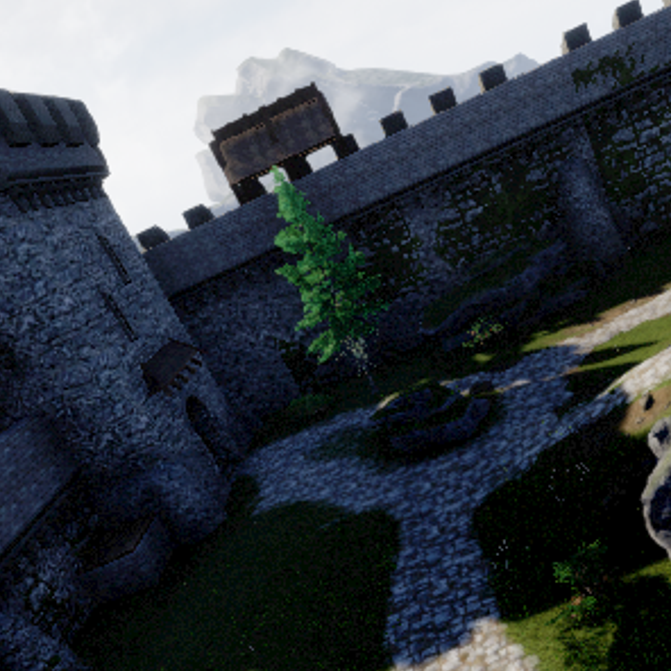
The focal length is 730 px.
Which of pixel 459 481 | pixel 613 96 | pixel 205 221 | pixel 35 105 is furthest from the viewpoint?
pixel 205 221

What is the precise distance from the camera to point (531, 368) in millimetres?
28726

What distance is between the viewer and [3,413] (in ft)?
95.4

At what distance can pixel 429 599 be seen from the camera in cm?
1695

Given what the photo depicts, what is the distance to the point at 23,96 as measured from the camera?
30.7 m

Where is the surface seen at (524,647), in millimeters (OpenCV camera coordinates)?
(3907, 6403, 13755)

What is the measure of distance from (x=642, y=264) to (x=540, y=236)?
21.1 feet

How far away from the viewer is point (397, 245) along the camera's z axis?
4074 cm

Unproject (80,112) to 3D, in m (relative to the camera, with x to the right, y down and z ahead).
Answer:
(-10.83, -9.44, 36.11)

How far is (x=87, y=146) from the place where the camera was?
3578 centimetres

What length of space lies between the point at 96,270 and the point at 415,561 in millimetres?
19042

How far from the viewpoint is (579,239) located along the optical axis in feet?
127

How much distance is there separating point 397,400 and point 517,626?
42.9 ft

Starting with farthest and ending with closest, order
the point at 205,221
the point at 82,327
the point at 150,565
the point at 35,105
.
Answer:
the point at 205,221 → the point at 35,105 → the point at 82,327 → the point at 150,565

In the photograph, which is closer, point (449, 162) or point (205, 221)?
point (449, 162)

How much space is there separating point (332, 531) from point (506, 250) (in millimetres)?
19769

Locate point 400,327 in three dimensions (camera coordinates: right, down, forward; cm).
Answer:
(392, -28, 4176)

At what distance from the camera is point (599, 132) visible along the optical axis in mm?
38667

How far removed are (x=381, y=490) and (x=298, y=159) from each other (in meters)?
24.9

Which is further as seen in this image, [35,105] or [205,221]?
[205,221]

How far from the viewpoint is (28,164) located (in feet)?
96.3

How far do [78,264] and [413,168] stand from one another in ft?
57.7

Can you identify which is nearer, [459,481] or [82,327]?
[459,481]
